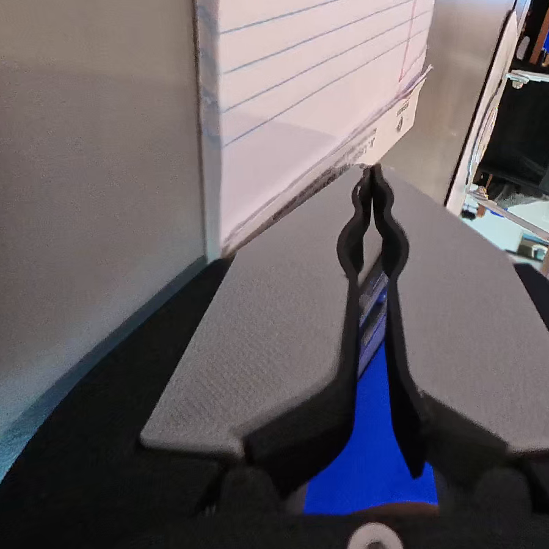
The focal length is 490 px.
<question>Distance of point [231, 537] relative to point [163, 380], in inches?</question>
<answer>about 1.1 inches</answer>
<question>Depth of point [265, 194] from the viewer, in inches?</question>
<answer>about 4.5 inches</answer>
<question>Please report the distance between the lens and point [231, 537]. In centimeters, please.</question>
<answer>about 5.7 centimeters</answer>
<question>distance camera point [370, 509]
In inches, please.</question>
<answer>about 9.9 inches</answer>
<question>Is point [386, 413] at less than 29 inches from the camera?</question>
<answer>yes</answer>
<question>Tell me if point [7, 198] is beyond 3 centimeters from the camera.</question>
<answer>yes</answer>
